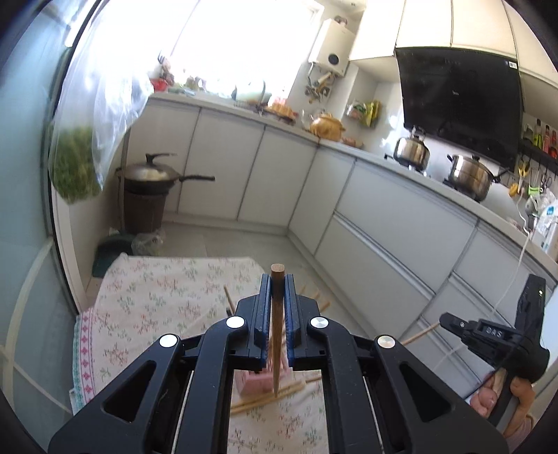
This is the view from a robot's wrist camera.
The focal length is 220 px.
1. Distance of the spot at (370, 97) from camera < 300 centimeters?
Yes.
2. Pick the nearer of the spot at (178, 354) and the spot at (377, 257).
The spot at (178, 354).
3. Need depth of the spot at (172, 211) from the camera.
About 121.7 centimeters.
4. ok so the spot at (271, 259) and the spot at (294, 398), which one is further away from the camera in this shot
The spot at (271, 259).
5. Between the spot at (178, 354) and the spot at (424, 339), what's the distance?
About 91.5 centimeters.
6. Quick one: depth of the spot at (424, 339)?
About 61.7 centimeters.
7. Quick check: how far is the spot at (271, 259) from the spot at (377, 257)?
About 64.7 centimeters.
